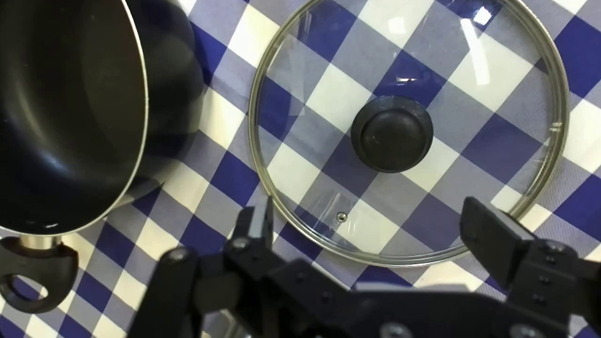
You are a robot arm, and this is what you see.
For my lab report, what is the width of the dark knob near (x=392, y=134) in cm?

6.0 cm.

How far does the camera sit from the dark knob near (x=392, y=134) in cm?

24.4 cm.

